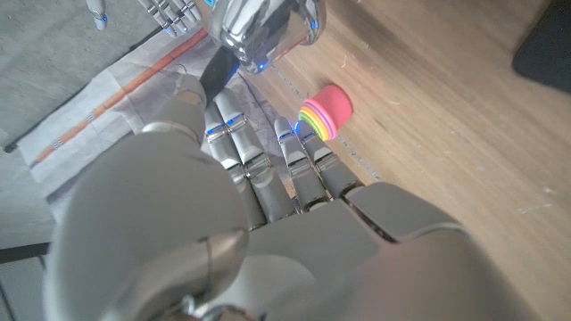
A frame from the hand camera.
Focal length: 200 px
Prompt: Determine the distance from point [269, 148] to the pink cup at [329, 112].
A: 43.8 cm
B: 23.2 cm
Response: A

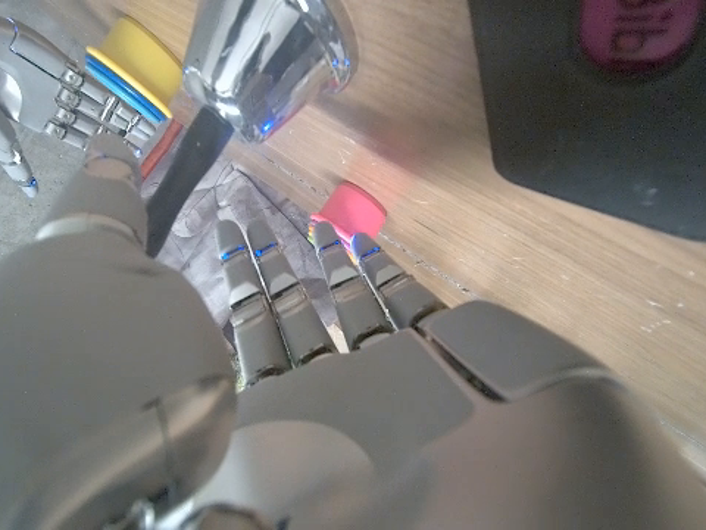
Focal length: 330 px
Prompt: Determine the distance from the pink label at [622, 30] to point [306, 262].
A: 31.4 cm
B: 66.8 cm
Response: B

